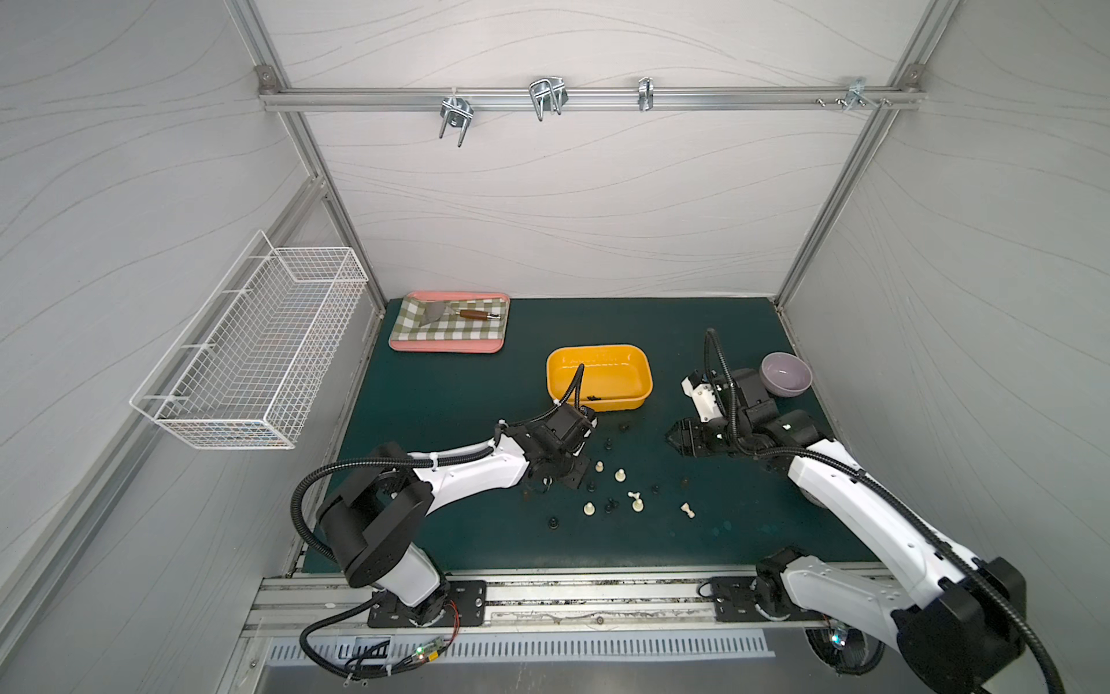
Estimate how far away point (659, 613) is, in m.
0.74
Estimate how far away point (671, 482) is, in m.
0.89
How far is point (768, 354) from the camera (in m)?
1.03
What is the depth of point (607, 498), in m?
0.88
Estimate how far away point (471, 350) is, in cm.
113.6
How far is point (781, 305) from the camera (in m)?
1.26
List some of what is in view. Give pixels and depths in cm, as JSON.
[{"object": "purple bowl", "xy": [782, 374], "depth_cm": 104.9}, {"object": "wooden handled spatula", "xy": [433, 310], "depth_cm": 120.7}, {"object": "pink tray", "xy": [426, 346], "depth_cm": 112.9}, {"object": "green checkered cloth", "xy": [450, 325], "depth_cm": 117.3}]
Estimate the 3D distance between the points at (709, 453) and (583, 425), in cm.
21.9
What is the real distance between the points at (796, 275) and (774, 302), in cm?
11.2
